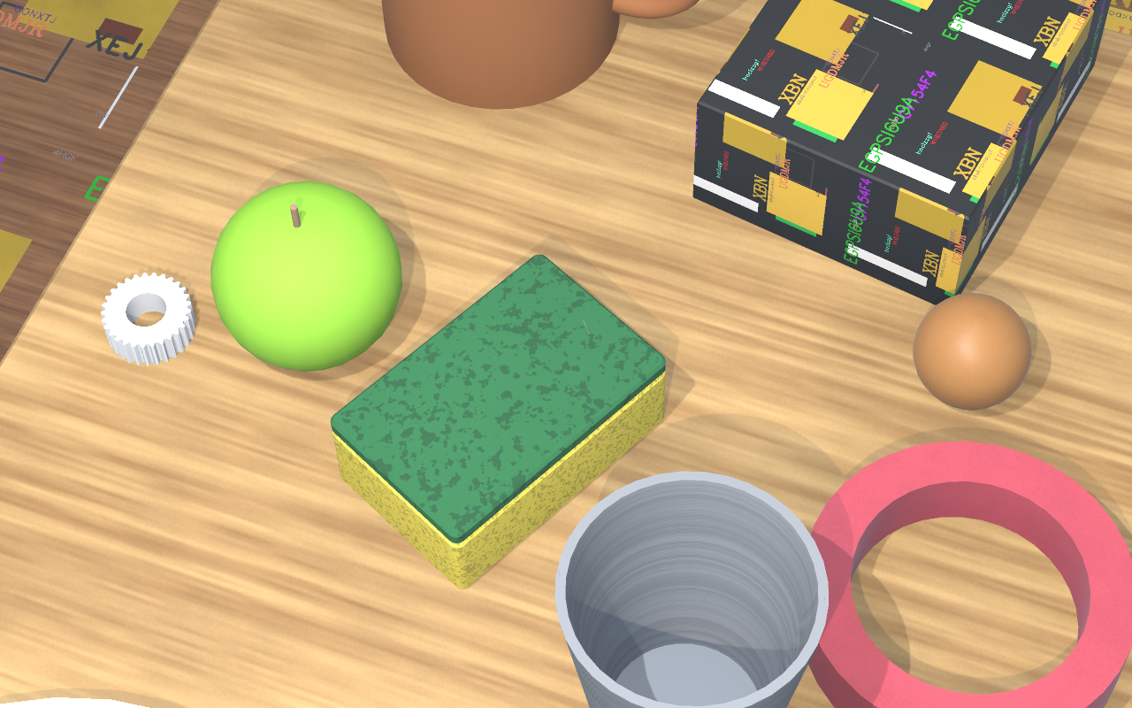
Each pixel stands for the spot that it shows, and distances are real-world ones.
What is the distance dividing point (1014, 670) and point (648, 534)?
0.14 metres

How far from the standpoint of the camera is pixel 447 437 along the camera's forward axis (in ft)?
2.58

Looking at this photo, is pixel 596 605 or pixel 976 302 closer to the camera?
pixel 596 605

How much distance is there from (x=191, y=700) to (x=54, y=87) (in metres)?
1.11

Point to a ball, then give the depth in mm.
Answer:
(972,351), 803 mm

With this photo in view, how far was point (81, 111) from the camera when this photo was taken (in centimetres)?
179.5

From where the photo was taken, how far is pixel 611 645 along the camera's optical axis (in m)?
0.76

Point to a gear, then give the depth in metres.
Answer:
[142,302], 0.855 metres

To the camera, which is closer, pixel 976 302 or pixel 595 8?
pixel 976 302

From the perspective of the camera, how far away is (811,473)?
0.82 meters

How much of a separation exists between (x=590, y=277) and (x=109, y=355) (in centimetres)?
17.3

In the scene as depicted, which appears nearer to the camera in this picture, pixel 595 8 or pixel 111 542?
pixel 111 542

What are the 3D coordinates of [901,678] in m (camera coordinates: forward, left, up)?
(0.753, -0.105, -0.101)

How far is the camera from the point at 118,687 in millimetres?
782

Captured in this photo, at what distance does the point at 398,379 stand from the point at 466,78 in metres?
0.15

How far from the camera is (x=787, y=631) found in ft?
2.41

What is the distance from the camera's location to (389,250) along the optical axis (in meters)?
0.82

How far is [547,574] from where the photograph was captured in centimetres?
80.2

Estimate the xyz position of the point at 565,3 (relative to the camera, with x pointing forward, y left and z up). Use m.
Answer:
(0.869, 0.000, 0.126)
